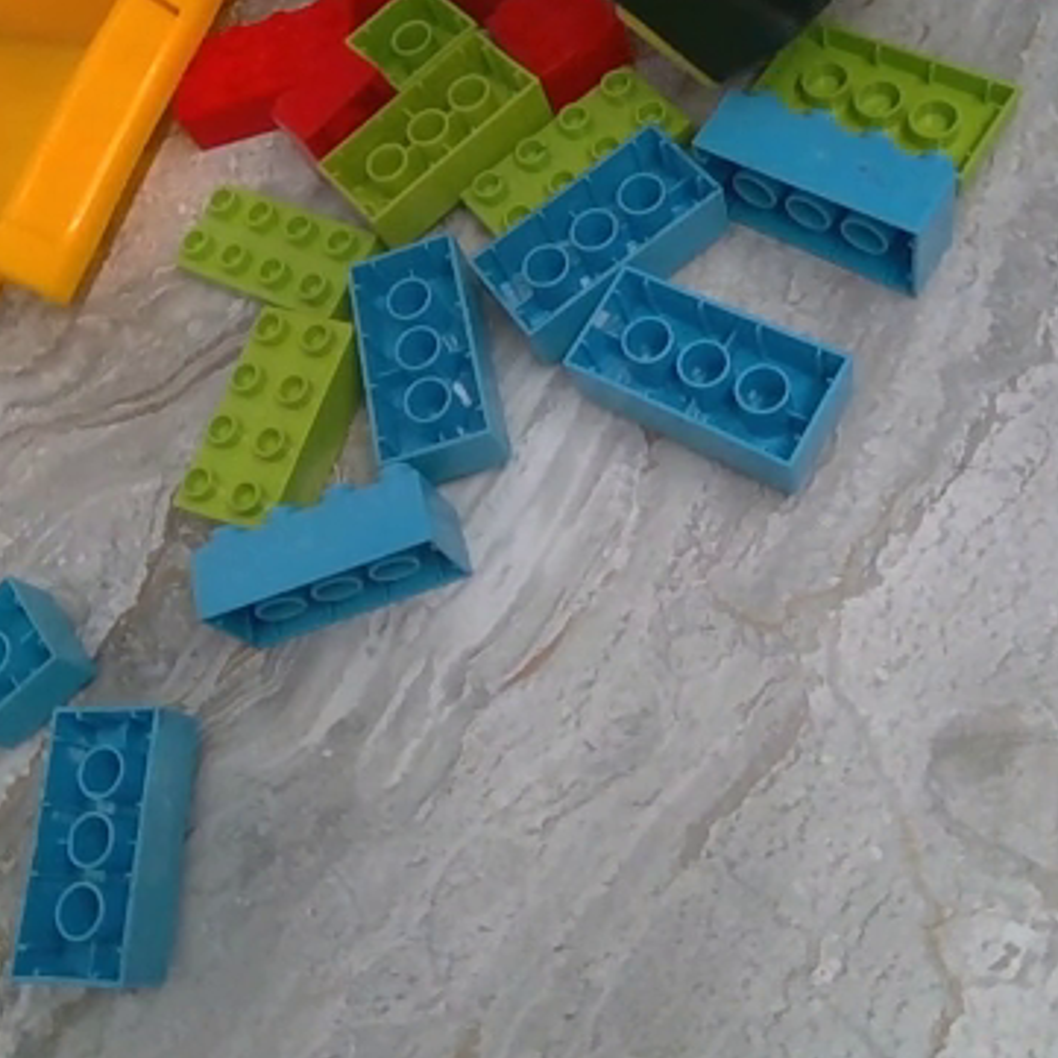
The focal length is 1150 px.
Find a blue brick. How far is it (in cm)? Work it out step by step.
Position in the image: (121, 766)
Edge pixels: (89, 983), (123, 709)
Apparent size = sqrt((123 - 89)^2 + (983 - 709)^2) = 276 px
Real size ≈ 6.3 cm
Depth = focal length * real size / apparent size = 1150 * 6.3 / 276 = 26.2 cm
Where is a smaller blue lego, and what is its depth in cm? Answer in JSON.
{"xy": [10, 663], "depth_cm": 30.6}
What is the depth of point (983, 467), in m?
0.273
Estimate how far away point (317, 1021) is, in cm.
26.6
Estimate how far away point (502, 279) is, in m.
0.319
